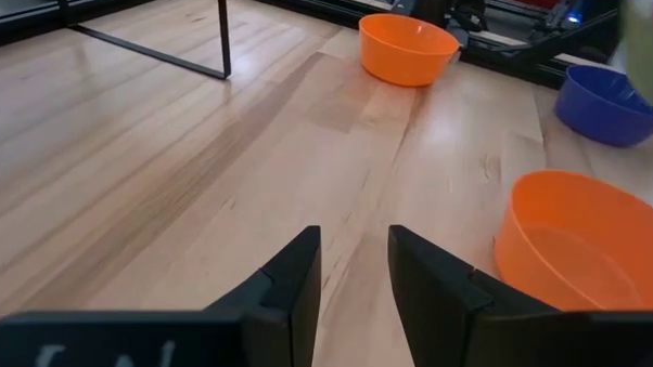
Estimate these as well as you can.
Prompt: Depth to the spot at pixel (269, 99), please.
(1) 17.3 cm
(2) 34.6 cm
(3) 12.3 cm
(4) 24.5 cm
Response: (2)

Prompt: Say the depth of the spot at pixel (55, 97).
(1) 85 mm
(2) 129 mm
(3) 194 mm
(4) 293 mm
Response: (4)

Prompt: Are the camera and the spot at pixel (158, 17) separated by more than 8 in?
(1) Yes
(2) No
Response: (1)

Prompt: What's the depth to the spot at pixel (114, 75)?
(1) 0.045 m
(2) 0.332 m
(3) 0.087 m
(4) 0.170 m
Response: (2)

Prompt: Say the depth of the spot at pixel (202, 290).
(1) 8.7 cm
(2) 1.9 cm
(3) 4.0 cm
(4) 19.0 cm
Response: (4)

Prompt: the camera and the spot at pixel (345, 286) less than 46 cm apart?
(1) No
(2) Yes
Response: (2)

